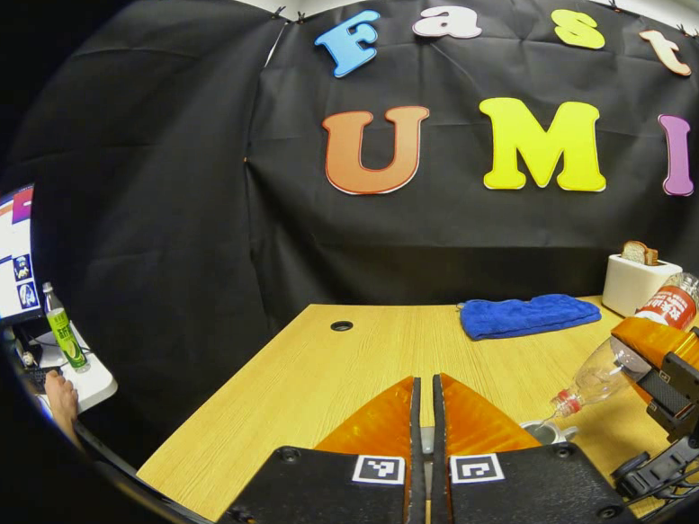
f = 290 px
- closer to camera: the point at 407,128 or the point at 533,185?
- The point at 533,185.
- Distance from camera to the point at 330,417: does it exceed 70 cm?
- No.
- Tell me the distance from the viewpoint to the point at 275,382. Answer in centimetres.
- 43.0 cm.
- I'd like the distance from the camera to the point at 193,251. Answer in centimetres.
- 72.0 cm.
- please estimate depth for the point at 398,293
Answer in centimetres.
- 76.1 cm.
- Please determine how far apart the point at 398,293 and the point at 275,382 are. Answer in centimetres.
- 44.0 cm.
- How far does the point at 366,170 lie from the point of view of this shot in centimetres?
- 73.9 cm.
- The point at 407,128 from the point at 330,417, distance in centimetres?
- 76.1 cm.
